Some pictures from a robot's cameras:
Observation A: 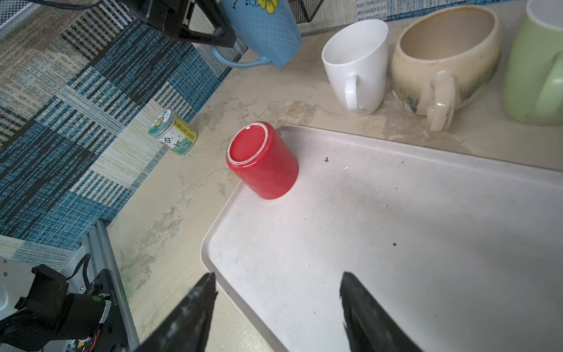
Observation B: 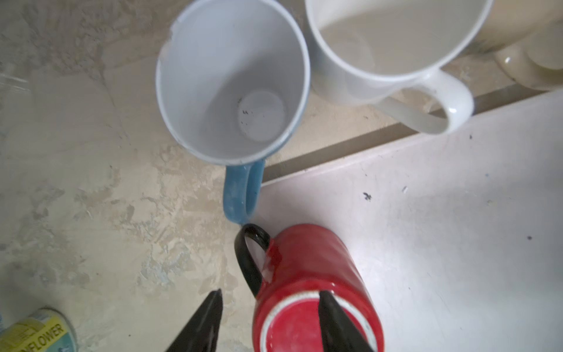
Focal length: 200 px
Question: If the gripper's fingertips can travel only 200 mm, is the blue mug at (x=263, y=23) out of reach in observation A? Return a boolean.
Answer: true

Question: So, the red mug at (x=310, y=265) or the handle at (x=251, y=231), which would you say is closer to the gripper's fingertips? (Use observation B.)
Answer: the red mug

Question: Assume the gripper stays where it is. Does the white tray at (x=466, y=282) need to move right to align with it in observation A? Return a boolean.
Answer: false

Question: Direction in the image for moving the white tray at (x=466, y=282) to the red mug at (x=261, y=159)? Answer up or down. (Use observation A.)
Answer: up

